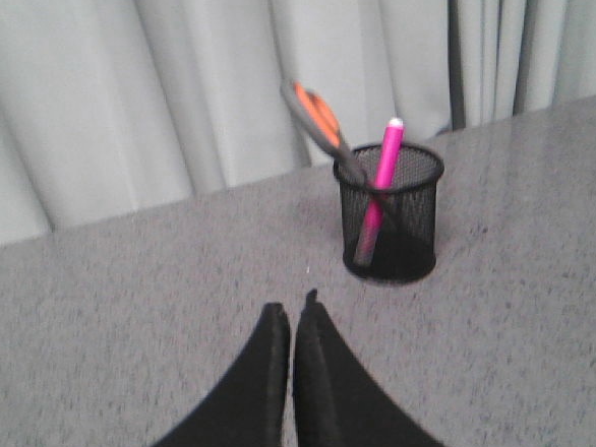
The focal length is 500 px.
- Compute the depth difference, the spot at (x=282, y=62) minus the spot at (x=269, y=375).
- 0.502 metres
- Compute the depth difference, the spot at (x=95, y=170) minus the spot at (x=25, y=424).
- 0.209 metres
- Camera distance of the spot at (x=401, y=172)?
- 0.427 metres
- Camera-to-spot at (x=158, y=347) range?
- 0.390 metres
- Say the depth of the spot at (x=361, y=323).
- 0.389 metres
- I'd like to know the distance between the spot at (x=25, y=424) and the spot at (x=269, y=375).
- 0.333 metres
- Roughly how far is the spot at (x=401, y=172) from the spot at (x=282, y=62) in the actual scene?
- 0.240 metres
